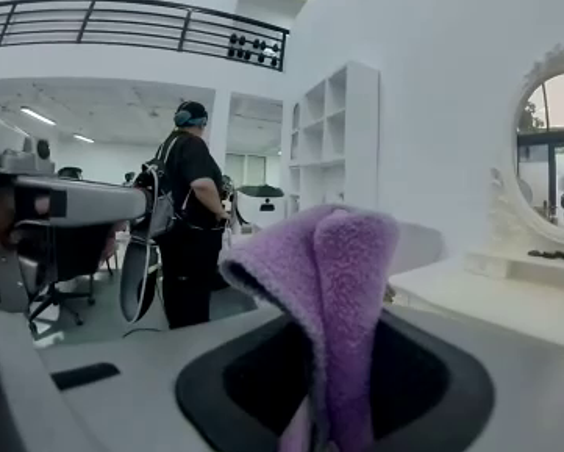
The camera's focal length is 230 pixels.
Give the 3D distance separating the surface at 122,152 and the surface at 128,75. Report lengths in metres. Digits only. -> 2.54
Distance of the surface at 128,75 from the lens in metres? Digits only. -> 2.49
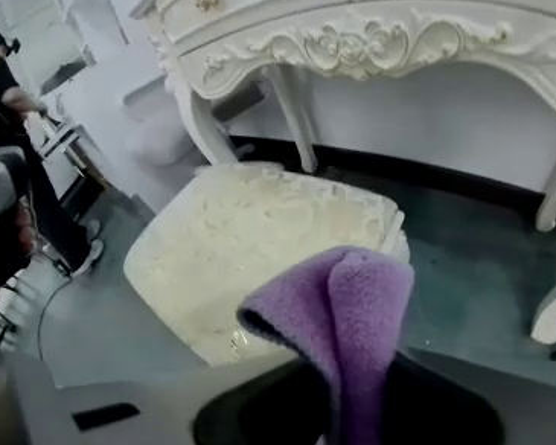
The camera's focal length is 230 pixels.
Give the 3D distance separating the surface at 313,64 and the surface at 434,317. Report lengths in metres. Digits only. -> 0.62
Distance of the surface at 168,308 from the lens in metres? Digits only. -> 0.25
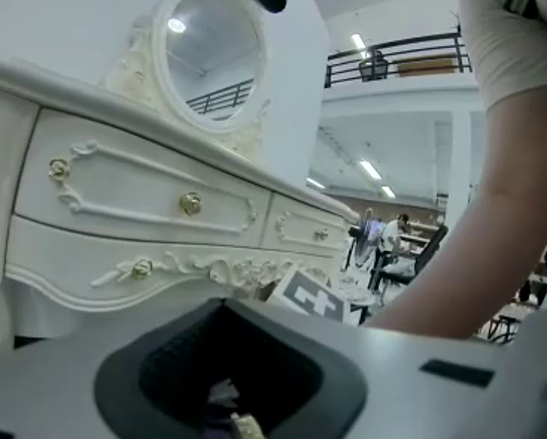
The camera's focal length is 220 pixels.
Give the 3D distance separating the surface at 410,191 and the surface at 322,185. Report lengths in metres. Digits only. -> 2.59
Distance of the surface at 133,44 from the lens in metres? Digits only. -> 0.45
